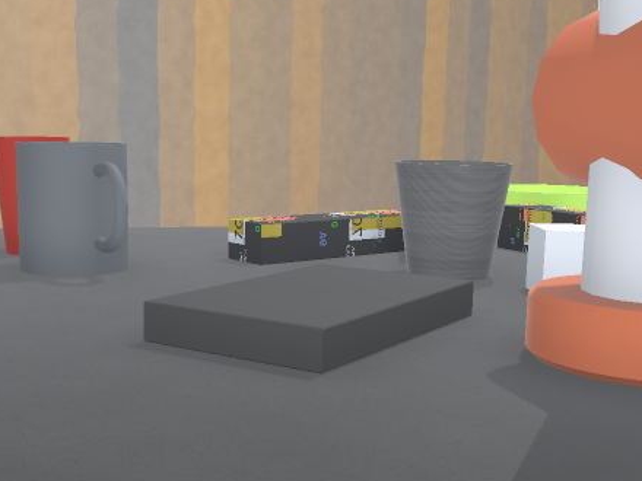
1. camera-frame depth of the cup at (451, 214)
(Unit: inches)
About 28.4 in from the camera.
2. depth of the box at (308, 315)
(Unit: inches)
About 18.8 in from the camera.
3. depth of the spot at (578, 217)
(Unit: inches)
About 33.4 in from the camera.
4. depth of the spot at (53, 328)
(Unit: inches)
About 21.1 in from the camera.
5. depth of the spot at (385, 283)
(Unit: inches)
About 22.8 in from the camera.
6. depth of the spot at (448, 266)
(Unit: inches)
About 28.8 in from the camera.
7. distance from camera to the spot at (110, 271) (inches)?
Around 28.8 in.
